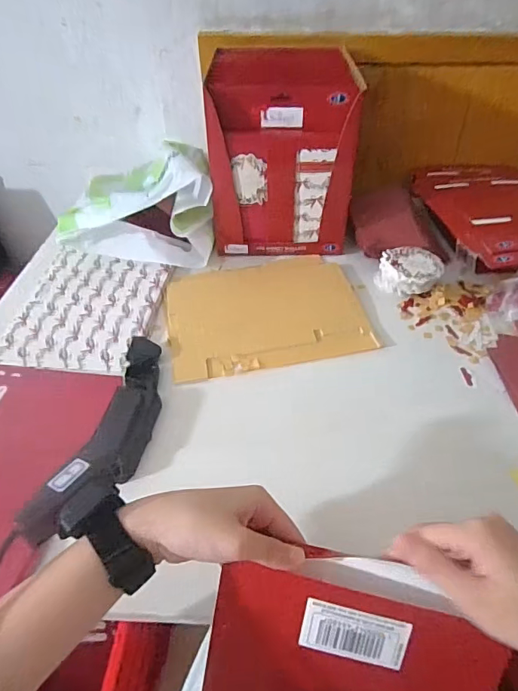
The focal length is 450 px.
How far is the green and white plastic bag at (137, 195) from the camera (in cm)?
71.9
